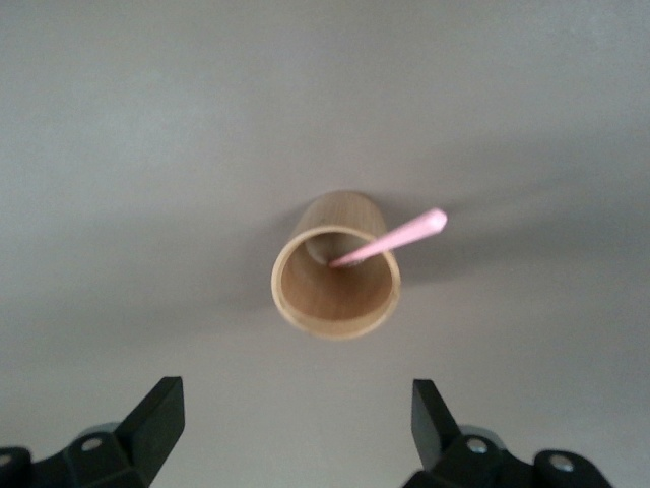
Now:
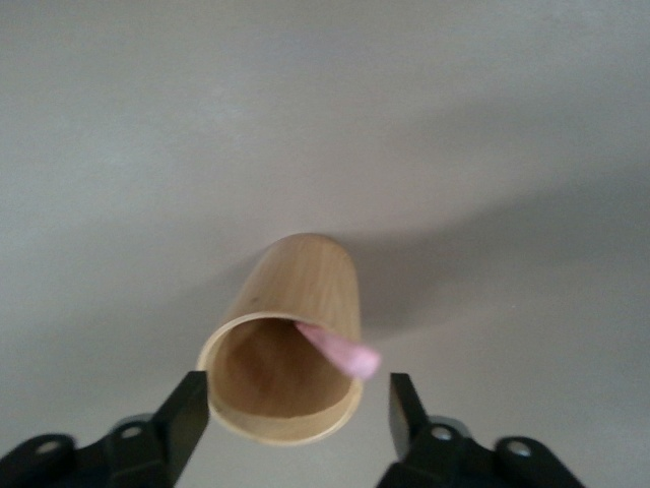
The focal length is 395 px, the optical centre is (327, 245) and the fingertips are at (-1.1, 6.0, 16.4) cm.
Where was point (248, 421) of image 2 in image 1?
[304, 319]
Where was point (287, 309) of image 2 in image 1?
[351, 226]
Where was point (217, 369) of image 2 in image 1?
[285, 276]
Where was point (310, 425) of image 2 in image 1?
[352, 327]
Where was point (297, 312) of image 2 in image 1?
[358, 229]
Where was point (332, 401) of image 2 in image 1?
[372, 307]
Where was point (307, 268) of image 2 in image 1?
[357, 208]
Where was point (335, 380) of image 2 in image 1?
[377, 290]
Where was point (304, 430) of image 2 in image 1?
[347, 330]
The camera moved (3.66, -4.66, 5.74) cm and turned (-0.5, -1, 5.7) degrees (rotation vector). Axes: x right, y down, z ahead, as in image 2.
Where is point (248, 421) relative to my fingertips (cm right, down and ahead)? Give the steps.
In image 1: (304, 319)
Lens distortion: small
With the camera's turn undone = (304, 319) rotated by (0.5, 1, -5.7) degrees = (318, 317)
Parallax in y = 317 − 421 = -104 px
Pixels from centre = 317 − 245 = 72 px
Depth = (focal length × move down − pixels from centre × move ahead) ÷ parallax = (395 × (-4.66) − 72 × 5.74) ÷ (-104) = (-1840.7 − 413.28) ÷ (-104) = -2253.98 ÷ (-104) = 21.7 cm
Right of the camera = (x − centre x) × depth ÷ focal length = (248 − 327) × 21.7 ÷ 395 = -4.3 cm
Down from the camera = (y − centre y) × depth ÷ focal length = (421 − 245) × 21.7 ÷ 395 = 9.7 cm
From the fingertips = (right, down, depth) − fingertips = (-4.3, 9.7, 21.7) − (-1.1, 6.0, 16.4) = (-3.2, 3.7, 5.3) cm
Is that point where the fingertips would close? no
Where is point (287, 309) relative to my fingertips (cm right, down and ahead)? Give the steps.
In image 1: (351, 226)
Lens distortion: small
With the camera's turn undone = (351, 226) rotated by (0.5, 1, -5.7) degrees = (356, 220)
Parallax in y = 220 − 309 = -89 px
Pixels from centre = 220 − 245 = -25 px
Depth = (focal length × move down − pixels from centre × move ahead) ÷ parallax = (395 × (-4.66) − (-25) × 5.74) ÷ (-89) = (-1840.7 − (-143.5)) ÷ (-89) = -1697.2 ÷ (-89) = 19.1 cm
Right of the camera = (x − centre x) × depth ÷ focal length = (287 − 327) × 19.1 ÷ 395 = -1.9 cm
Down from the camera = (y − centre y) × depth ÷ focal length = (309 − 245) × 19.1 ÷ 395 = 3.1 cm
From the fingertips = (right, down, depth) − fingertips = (-1.9, 3.1, 19.1) − (-1.1, 6.0, 16.4) = (-0.8, -2.9, 2.7) cm
Is that point where the fingertips would close? no
